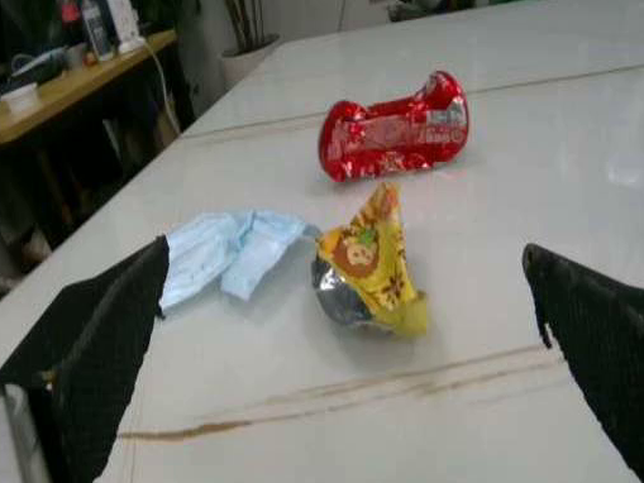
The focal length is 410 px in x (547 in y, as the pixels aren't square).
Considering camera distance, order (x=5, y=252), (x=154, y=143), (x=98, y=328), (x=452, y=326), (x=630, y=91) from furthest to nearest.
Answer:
1. (x=154, y=143)
2. (x=5, y=252)
3. (x=630, y=91)
4. (x=452, y=326)
5. (x=98, y=328)

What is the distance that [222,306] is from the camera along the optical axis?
11.55 inches

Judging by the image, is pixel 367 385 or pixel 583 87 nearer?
pixel 367 385

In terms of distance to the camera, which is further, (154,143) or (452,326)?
(154,143)

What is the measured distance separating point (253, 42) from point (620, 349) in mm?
2540

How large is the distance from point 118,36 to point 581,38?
4.878ft

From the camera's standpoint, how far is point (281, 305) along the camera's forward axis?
0.283m

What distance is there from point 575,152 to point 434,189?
11.5 centimetres

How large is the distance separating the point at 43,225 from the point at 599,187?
129.0 cm

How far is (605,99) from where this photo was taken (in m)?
0.397

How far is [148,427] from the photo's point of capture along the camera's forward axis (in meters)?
0.232

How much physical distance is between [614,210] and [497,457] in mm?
178

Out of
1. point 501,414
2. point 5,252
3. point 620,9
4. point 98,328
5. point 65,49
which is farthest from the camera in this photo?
point 5,252

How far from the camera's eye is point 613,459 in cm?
17.7

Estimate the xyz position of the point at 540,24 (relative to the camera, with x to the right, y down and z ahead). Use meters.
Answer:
(0.308, -0.229, 0.588)

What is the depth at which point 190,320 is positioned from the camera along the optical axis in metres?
0.290

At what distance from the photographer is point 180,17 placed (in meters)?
2.695

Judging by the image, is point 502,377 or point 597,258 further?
point 597,258

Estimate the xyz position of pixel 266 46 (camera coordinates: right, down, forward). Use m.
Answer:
(-0.326, -0.855, 2.374)

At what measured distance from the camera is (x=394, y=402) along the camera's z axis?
8.44 inches

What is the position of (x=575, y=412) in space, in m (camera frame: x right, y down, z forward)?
(0.117, 0.060, 0.193)

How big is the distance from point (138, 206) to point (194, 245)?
5.82 inches

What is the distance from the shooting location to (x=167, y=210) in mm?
416
